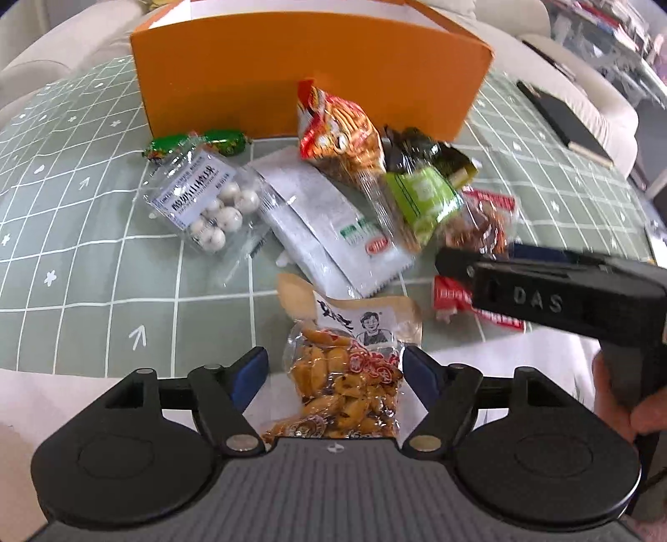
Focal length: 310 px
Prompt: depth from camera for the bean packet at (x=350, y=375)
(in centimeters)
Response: Around 12.8 cm.

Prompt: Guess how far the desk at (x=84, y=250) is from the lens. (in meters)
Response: Around 0.171 m.

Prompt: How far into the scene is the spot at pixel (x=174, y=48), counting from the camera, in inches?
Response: Around 5.8 in.

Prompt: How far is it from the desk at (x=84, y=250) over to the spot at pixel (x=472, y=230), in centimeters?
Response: Around 27.8 cm.

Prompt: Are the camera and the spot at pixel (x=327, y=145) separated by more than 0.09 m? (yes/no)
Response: Yes.

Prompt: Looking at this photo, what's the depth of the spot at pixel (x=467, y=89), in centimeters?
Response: Around 22.0 cm.

